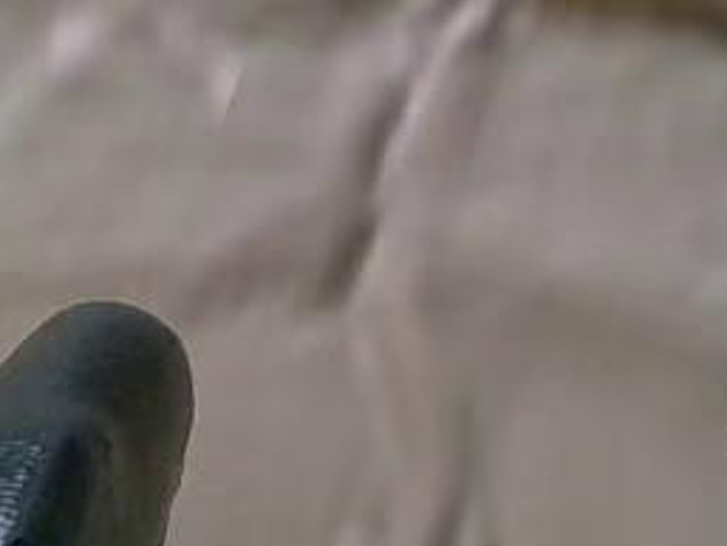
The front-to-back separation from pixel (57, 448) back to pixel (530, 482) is twenty-one centimetres.
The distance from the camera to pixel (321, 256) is thirty-two centimetres.
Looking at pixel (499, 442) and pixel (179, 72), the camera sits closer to pixel (499, 442).
